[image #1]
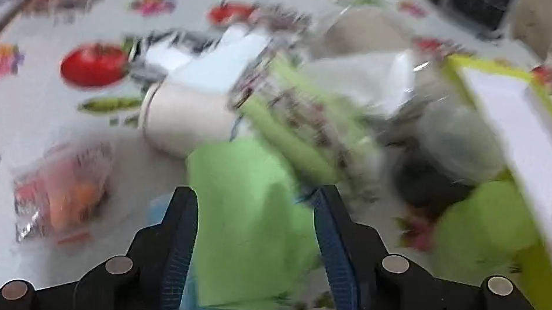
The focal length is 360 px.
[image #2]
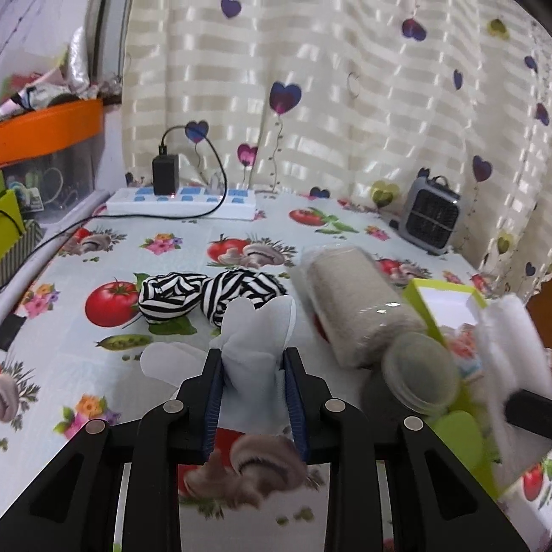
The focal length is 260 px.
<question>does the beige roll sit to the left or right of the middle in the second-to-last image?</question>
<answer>left</answer>
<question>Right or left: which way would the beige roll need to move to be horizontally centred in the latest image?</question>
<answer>left</answer>
